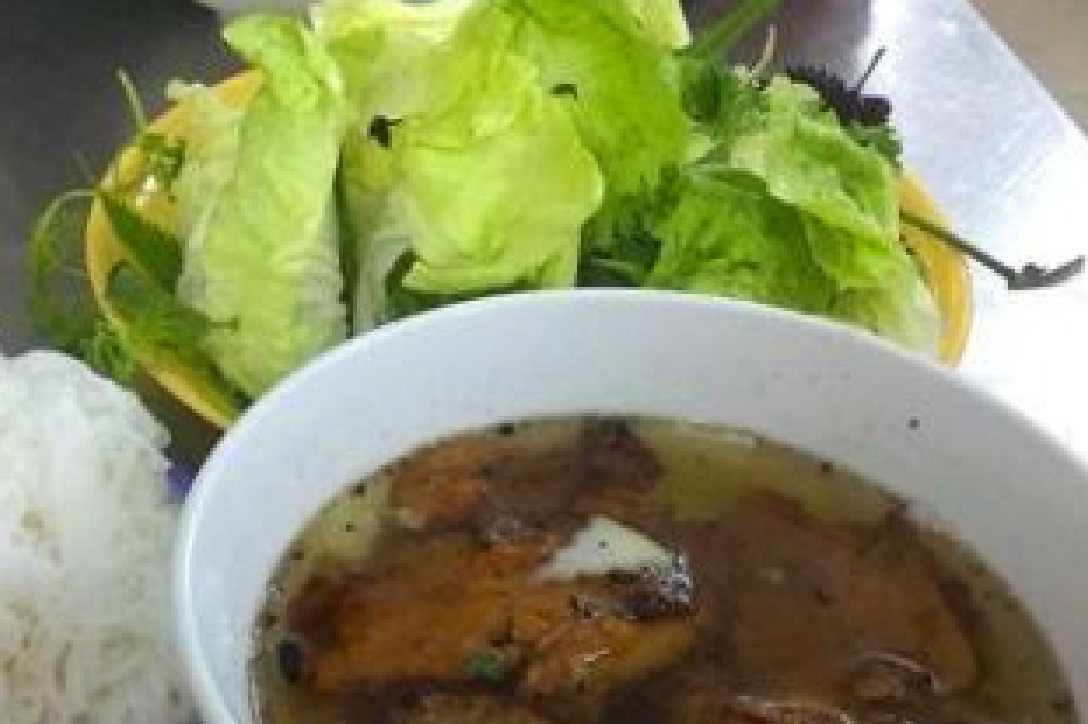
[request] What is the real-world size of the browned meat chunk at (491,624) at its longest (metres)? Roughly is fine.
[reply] 0.07 metres.
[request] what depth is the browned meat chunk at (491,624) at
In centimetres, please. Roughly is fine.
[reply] 43 centimetres.
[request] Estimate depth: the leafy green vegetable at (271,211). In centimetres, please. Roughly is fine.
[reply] 53 centimetres.
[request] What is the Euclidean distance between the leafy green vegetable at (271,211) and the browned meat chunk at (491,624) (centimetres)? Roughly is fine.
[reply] 13 centimetres.
